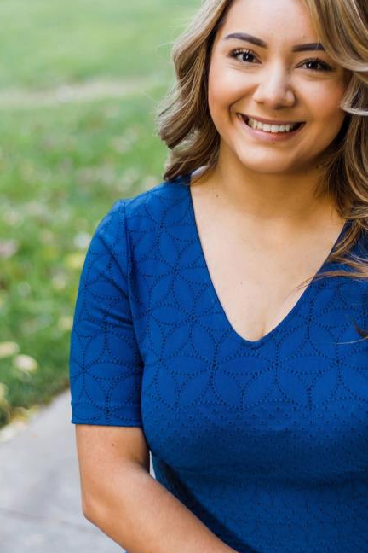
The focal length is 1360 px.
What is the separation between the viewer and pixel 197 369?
2.17m

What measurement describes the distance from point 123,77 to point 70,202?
107 inches

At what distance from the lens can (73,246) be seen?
6.00 meters

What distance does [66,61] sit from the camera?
31.7 feet

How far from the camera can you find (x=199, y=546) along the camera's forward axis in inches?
83.9

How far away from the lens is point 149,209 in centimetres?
233

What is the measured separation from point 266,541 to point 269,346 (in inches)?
12.5

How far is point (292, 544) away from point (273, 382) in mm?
272

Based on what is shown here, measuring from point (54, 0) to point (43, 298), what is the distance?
22.7 ft

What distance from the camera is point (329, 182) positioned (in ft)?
7.53

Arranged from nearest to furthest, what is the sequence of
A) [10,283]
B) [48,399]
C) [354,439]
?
[354,439]
[48,399]
[10,283]

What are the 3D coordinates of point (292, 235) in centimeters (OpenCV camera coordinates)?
(18, -7, 228)

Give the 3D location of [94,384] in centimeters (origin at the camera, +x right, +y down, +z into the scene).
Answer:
(-15, 18, 224)

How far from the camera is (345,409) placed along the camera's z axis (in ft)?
6.92

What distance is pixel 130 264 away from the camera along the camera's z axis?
2.27 meters

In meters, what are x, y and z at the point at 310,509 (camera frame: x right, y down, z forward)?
(0.20, 0.37, 2.16)

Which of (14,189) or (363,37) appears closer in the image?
(363,37)

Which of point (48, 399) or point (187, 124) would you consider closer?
point (187, 124)

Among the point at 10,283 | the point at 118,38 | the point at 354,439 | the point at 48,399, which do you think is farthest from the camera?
the point at 118,38

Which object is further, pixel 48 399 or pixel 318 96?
pixel 48 399

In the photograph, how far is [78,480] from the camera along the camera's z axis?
4260 millimetres

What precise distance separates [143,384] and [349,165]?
50 cm

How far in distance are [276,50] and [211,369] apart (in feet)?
1.69
